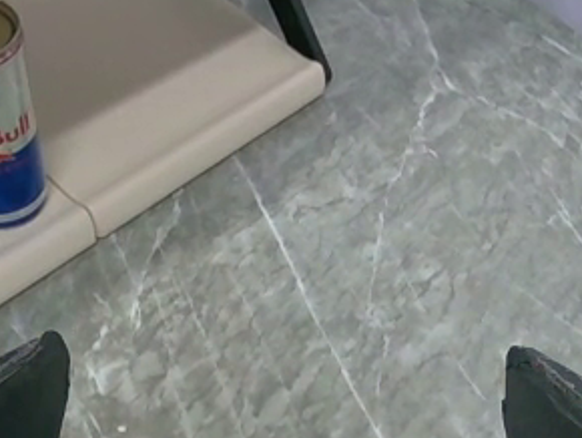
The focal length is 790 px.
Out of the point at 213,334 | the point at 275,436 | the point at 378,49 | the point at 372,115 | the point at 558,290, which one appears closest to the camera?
the point at 275,436

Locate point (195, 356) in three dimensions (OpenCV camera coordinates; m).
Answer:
(-0.058, 0.085, 0.480)

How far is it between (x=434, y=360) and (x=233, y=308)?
0.135 meters

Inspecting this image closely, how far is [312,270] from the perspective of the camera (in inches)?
21.11

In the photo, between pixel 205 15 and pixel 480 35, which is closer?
pixel 205 15

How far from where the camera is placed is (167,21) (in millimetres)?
637

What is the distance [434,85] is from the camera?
2.247 feet

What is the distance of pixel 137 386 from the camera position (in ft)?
1.512

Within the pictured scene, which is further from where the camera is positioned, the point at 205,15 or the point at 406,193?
the point at 205,15

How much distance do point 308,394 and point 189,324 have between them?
0.283ft

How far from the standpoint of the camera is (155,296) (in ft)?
1.645

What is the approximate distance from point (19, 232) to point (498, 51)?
1.532 feet

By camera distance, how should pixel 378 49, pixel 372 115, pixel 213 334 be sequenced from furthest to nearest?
pixel 378 49
pixel 372 115
pixel 213 334

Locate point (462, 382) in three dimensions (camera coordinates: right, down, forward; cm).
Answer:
(11.1, 10.6, 49.9)

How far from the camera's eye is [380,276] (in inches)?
21.37

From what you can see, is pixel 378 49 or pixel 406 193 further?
pixel 378 49

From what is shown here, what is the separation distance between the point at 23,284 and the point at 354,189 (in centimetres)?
24.5

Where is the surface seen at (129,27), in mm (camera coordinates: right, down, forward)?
(-125, -148, 625)

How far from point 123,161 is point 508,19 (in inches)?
16.93

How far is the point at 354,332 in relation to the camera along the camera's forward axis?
1.673 ft

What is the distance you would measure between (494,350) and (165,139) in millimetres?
268

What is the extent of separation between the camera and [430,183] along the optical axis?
23.96 inches

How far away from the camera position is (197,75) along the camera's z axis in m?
0.602
